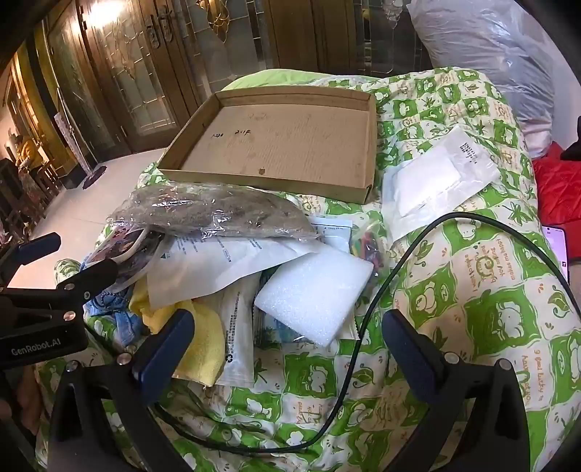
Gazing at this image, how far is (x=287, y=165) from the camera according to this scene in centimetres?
28.5

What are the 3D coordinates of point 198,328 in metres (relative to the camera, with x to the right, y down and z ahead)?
(-0.063, 0.059, 0.140)

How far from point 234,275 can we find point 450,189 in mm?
195

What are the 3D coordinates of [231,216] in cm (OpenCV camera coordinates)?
(-4.7, -2.3, 17.8)

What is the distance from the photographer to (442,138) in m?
0.20

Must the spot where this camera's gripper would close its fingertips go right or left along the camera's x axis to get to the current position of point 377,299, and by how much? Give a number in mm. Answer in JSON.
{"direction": "right", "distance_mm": 73}

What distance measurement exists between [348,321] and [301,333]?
0.149 feet

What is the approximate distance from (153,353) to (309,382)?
13.2 centimetres

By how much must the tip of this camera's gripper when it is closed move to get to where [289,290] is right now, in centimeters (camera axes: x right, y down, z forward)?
(0.0, -0.3, 3.4)

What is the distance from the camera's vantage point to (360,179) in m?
0.26

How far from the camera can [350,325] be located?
0.17m

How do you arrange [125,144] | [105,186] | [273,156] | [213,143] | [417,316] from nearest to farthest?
[417,316] < [273,156] < [213,143] < [105,186] < [125,144]

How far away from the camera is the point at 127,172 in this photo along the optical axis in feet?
4.41

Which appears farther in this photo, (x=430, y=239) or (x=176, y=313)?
(x=430, y=239)

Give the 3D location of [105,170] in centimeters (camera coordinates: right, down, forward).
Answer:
(-172.3, -69.8, 148.9)

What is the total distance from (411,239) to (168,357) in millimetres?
199

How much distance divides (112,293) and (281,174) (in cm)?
23.9

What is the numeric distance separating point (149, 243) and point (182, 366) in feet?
0.34

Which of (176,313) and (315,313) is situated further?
(315,313)

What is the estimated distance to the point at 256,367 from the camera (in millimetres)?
161

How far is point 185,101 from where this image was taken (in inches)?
43.10

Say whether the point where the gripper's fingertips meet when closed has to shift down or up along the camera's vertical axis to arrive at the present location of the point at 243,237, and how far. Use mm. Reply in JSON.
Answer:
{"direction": "up", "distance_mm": 42}

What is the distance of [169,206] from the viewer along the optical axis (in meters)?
0.17

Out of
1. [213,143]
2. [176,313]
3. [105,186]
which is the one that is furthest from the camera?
[105,186]

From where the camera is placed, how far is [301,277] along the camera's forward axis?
169mm

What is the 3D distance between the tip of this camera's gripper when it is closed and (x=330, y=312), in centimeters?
3.7

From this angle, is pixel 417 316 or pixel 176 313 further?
pixel 417 316
